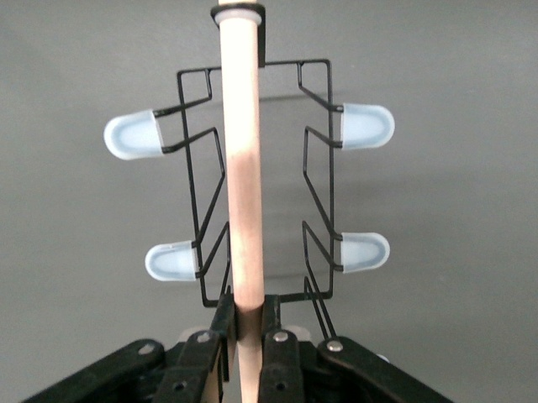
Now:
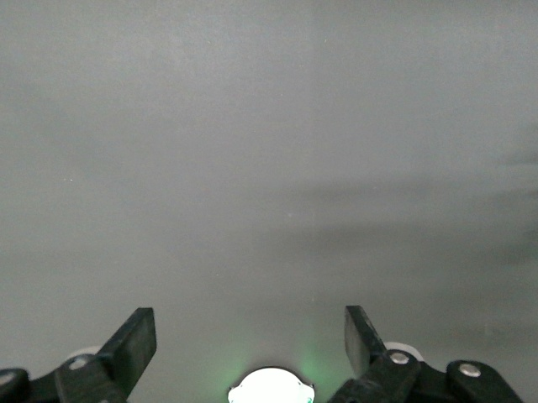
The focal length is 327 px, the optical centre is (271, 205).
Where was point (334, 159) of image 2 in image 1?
[505, 207]
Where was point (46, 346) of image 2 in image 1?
out of view
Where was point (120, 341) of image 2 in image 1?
on the gripper
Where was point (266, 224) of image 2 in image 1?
[410, 292]
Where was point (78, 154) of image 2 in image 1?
[173, 215]
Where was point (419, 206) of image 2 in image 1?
out of view
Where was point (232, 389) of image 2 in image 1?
out of view
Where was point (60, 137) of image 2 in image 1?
[151, 194]
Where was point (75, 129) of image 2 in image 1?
[170, 184]
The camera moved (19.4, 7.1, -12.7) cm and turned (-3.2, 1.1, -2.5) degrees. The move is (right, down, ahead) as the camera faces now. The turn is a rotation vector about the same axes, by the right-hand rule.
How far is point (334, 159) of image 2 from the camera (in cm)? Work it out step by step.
Match in image 1: (505, 207)
Lens distortion: small
Without the rotation = (505, 207) rotated by (3.2, -1.1, 2.5) degrees = (496, 199)
Disparity in x = 496 - 334 = 162 px
Pixels from centre = 496 - 271 = 225 px
Depth = (focal length * move right - pixels from centre * move ahead) / disparity = (327 * 19.4 - 225 * (-12.7)) / 162 = (6343.8 - (-2857.5)) / 162 = 9201.3 / 162 = 56.8 cm
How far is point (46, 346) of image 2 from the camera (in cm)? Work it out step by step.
Match in image 1: out of view, so can't triangulate
Estimated depth ≈ 67.8 cm
